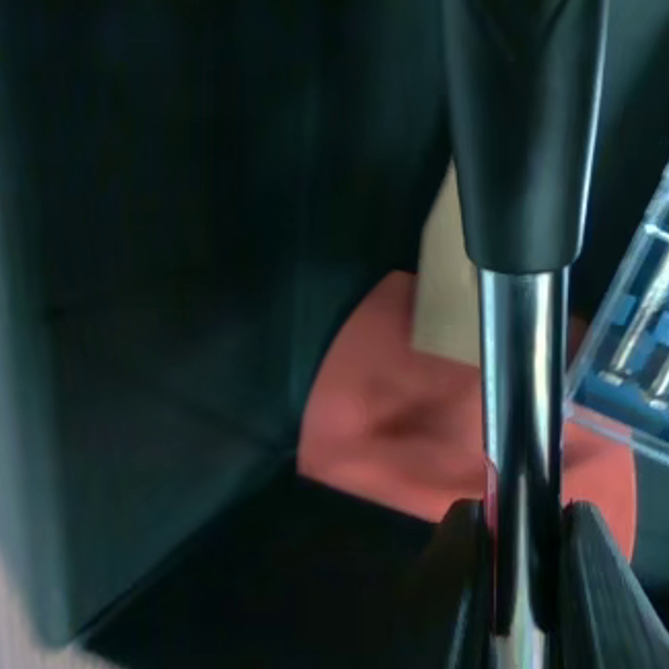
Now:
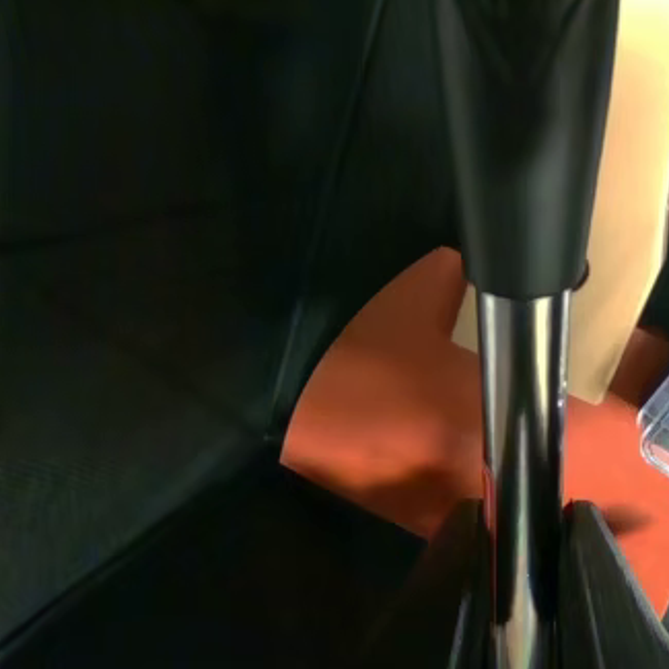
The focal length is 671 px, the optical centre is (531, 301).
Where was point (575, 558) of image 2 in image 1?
on the gripper
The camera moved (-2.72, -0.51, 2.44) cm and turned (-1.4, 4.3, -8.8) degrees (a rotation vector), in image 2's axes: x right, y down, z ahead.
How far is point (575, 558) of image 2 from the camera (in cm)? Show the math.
In image 1: it moves with the camera, so can't triangulate
Depth ≈ 7.3 cm
